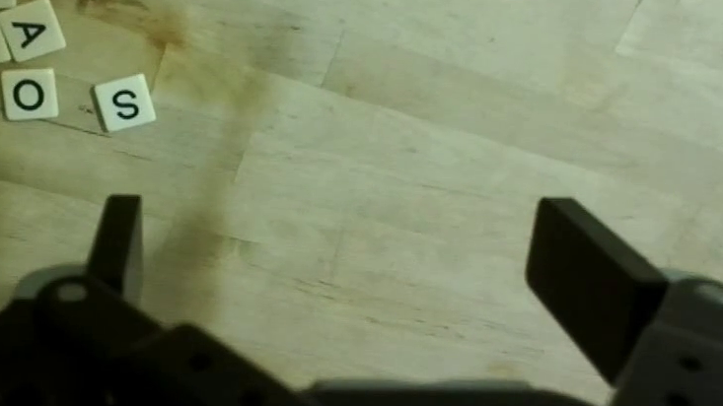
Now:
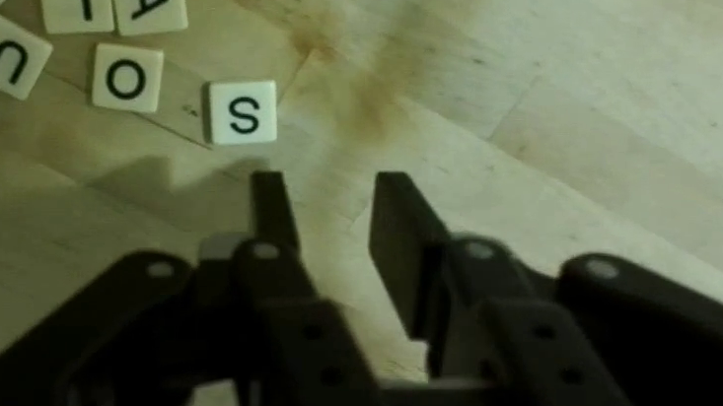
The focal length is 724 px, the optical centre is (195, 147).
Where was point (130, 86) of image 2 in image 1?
[33, 99]
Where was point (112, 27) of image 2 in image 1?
[9, 57]
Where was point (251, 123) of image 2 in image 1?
[132, 110]
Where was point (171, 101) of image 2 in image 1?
[68, 105]
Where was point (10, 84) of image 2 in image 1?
out of view
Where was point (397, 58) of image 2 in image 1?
[234, 38]
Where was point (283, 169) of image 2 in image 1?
[170, 141]
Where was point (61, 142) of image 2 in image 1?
out of view
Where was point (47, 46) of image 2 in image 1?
out of view
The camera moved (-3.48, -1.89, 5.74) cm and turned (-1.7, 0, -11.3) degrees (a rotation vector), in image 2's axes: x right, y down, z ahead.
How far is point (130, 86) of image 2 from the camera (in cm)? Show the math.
In image 1: (33, 99)
Lens distortion: small
Without the rotation = (33, 99) rotated by (1.7, 0, 11.3) degrees = (47, 47)
Parallax in x = 47 - 130 = -83 px
Pixels from centre = 47 - 195 = -148 px
Depth = (focal length × move right - pixels from centre × move ahead) / parallax = (724 × (-3.48) - (-148) × 5.74) / (-83) = (-2519.52 - (-849.52)) / (-83) = -1670 / (-83) = 20.1 cm
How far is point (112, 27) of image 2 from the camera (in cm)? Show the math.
In image 1: (9, 57)
Lens distortion: small
Without the rotation = (9, 57) rotated by (1.7, 0, 11.3) degrees = (32, 0)
Parallax in x = 32 - 112 = -80 px
Pixels from centre = 32 - 195 = -163 px
Depth = (focal length × move right - pixels from centre × move ahead) / parallax = (724 × (-3.48) - (-163) × 5.74) / (-80) = (-2519.52 - (-935.62)) / (-80) = -1583.9 / (-80) = 19.8 cm
